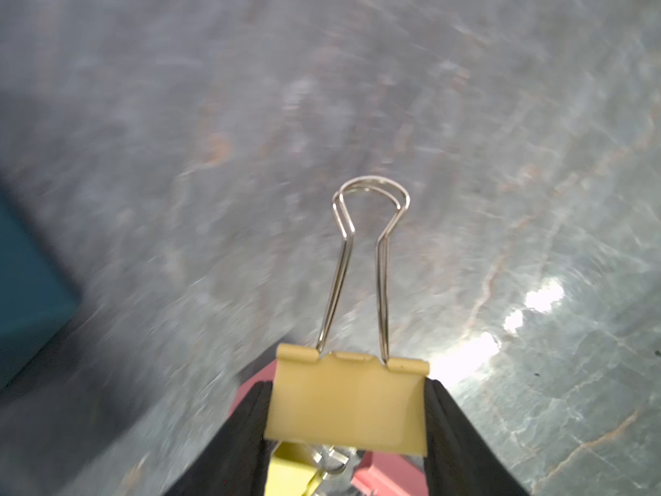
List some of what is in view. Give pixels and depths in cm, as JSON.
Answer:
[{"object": "yellow binder clip", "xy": [345, 412], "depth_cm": 8.8}]

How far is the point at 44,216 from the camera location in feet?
0.671

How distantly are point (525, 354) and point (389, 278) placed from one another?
8.3 cm

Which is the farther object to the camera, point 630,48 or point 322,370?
point 630,48

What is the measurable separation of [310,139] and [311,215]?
40mm

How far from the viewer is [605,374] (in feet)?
0.464

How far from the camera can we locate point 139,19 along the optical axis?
16.8 centimetres

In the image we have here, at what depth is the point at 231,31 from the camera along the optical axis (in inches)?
6.20

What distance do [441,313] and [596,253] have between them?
0.081 metres

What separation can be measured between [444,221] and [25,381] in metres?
0.331

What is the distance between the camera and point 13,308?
17.3cm

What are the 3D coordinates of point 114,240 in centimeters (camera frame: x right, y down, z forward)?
(-14.6, -0.5, 19.5)

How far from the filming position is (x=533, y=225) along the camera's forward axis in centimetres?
13.8

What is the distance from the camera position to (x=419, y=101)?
5.59 inches

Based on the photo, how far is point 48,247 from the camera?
0.682 ft

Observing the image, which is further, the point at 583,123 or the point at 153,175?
the point at 153,175

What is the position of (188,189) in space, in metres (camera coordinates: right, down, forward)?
(-0.089, -0.034, 0.178)

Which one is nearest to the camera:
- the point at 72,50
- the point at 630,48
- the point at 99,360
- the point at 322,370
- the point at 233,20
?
the point at 322,370
